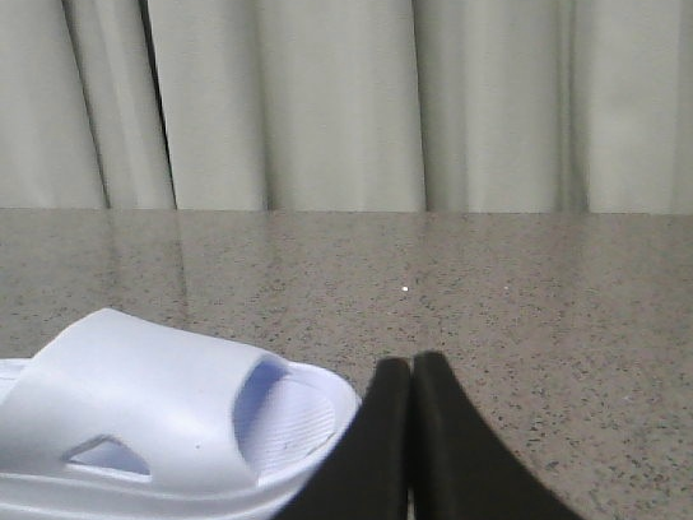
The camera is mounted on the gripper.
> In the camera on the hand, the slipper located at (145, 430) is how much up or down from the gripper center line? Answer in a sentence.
You need 7.6 cm down.
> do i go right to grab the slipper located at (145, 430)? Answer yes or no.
no
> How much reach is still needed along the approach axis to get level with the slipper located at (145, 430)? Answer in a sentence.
It's 9.1 cm.
